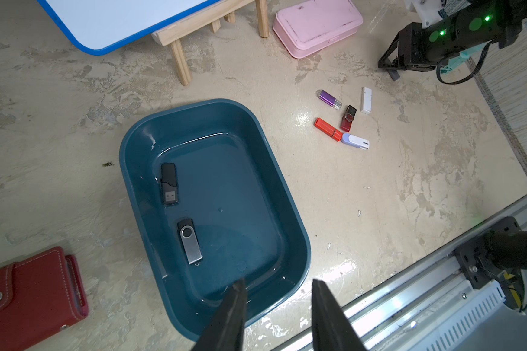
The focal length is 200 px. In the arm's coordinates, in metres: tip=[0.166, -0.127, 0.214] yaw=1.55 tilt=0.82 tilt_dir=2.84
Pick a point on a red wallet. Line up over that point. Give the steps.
Red wallet: at (43, 298)
Going straight down, the gripper lands at: (241, 261)
Error right in the picture: about -0.198 m
Error up in the picture: about -0.028 m
Picture right, in the arm's axes = (cos(yaw), sin(yaw)) = (cos(1.55), sin(1.55)) = (0.021, 1.000)
Picture up, in the arm's axes = (-sin(yaw), cos(yaw)) = (-1.000, 0.021)
Move = error right * picture right + error up * picture up = -0.198 * (0.021, 1.000) + (-0.028) * (-1.000, 0.021) = (0.024, -0.199) m
Target = tip + move = (0.166, -0.127) + (0.024, -0.199) = (0.190, -0.326) m
Distance to move = sqrt(0.024^2 + (-0.199)^2) = 0.200 m
Lined up before the move (within 0.02 m)? 0.200 >= 0.02, so no
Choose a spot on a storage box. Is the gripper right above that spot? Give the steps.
Storage box: at (315, 23)
Going straight down, the gripper lands at: (241, 261)
Error right in the picture: about 0.116 m
Error up in the picture: about 0.402 m
Picture right, in the arm's axes = (cos(yaw), sin(yaw)) = (cos(1.55), sin(1.55)) = (0.021, 1.000)
Picture up, in the arm's axes = (-sin(yaw), cos(yaw)) = (-1.000, 0.021)
Move = error right * picture right + error up * picture up = 0.116 * (0.021, 1.000) + 0.402 * (-1.000, 0.021) = (-0.400, 0.124) m
Target = tip + move = (0.166, -0.127) + (-0.400, 0.124) = (-0.234, -0.003) m
Distance to move = sqrt((-0.400)^2 + 0.124^2) = 0.419 m
Lined up (within 0.02 m)? 0.419 >= 0.02, so no
